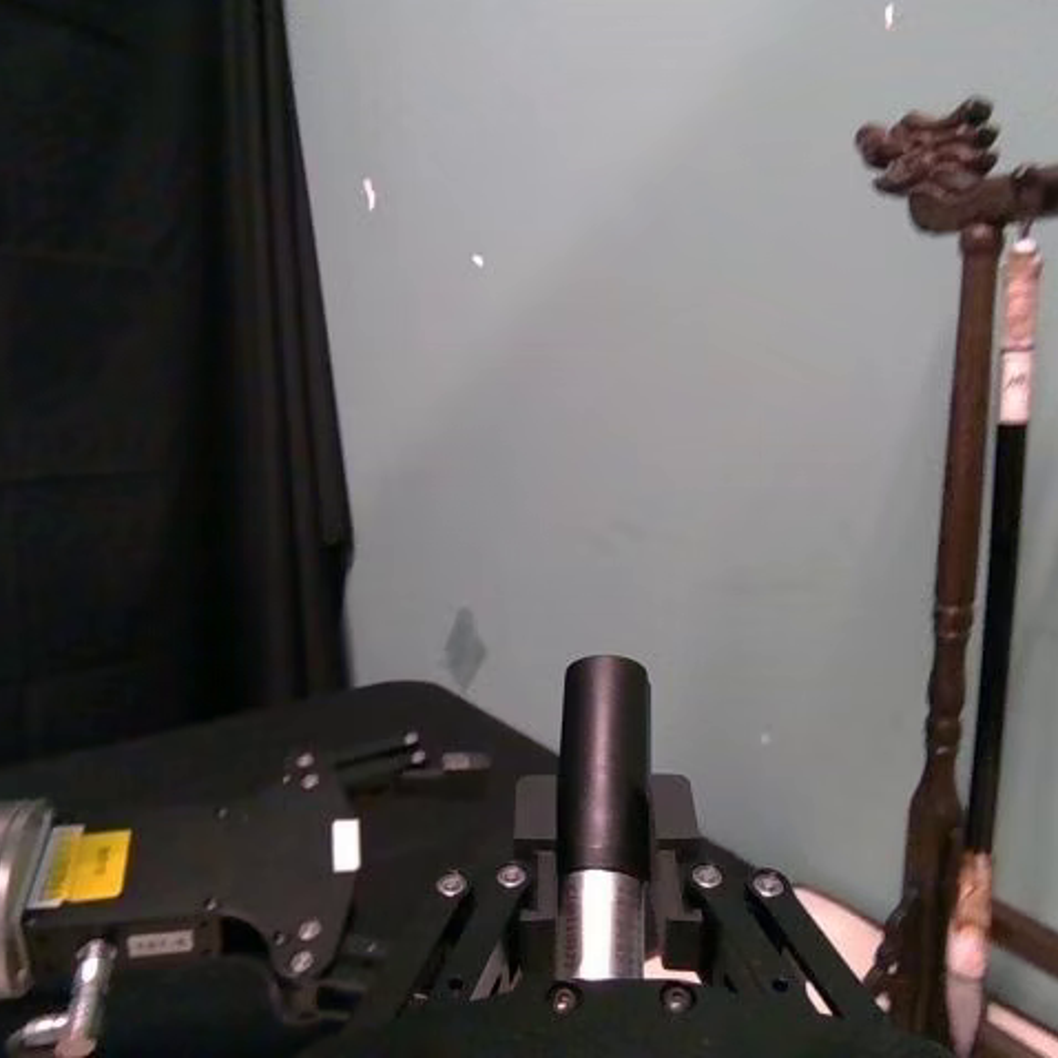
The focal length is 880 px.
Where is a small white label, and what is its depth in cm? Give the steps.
Position in the image: (1017, 361)
Edges: (1014, 424), (1017, 348)
Size in the image = √((1017 - 1014)² + (424 - 348)²) = 76 px
Physical size ≈ 2.1 cm
Depth = focal length × physical size / size in the image = 880 × 2.1 / 76 = 24.3 cm
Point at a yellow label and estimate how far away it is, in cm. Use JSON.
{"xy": [102, 853], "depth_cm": 27.3}
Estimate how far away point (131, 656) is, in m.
0.879
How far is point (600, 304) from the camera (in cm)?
57.6
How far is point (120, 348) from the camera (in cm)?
83.9
